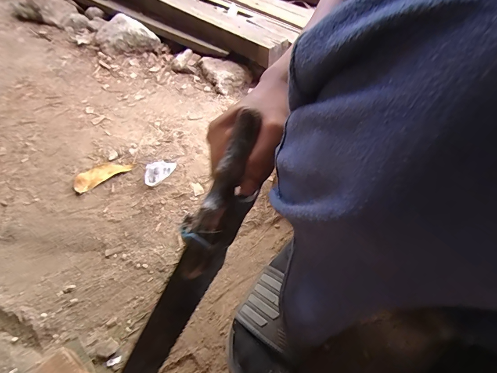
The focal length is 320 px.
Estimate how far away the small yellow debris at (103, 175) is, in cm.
60.9
